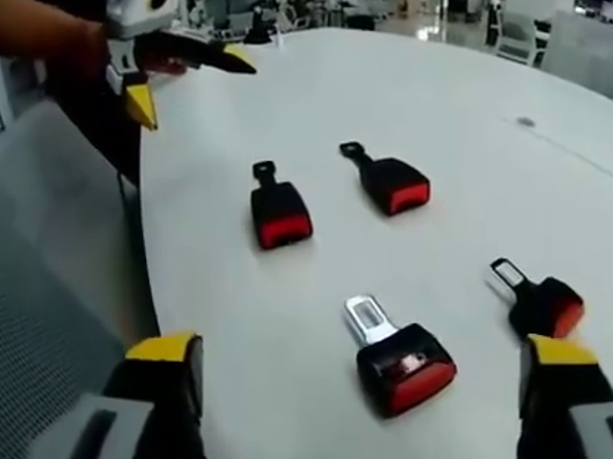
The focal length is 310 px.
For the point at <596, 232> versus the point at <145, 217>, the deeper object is the point at <145, 217>.
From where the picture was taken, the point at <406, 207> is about 29 cm away.
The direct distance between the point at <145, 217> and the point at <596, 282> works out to 48 cm.
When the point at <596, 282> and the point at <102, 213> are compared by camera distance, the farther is the point at <102, 213>.
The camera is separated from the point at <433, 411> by 16 cm.
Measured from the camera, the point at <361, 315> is 22 cm away.
